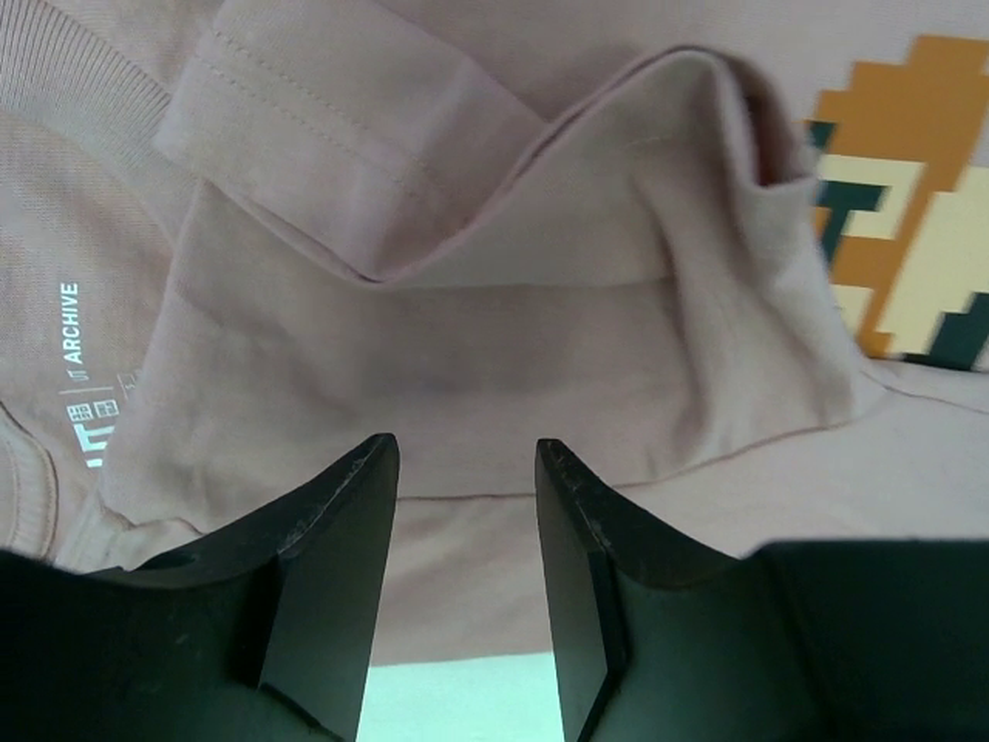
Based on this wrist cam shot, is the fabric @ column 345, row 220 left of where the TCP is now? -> Yes
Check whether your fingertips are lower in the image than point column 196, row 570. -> No
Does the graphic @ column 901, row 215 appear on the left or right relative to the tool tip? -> Right
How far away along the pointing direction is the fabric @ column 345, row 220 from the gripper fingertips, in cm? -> Approximately 3.4 cm
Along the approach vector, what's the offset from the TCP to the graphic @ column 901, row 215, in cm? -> Approximately 5.5 cm
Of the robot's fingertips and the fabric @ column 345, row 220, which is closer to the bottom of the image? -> The robot's fingertips
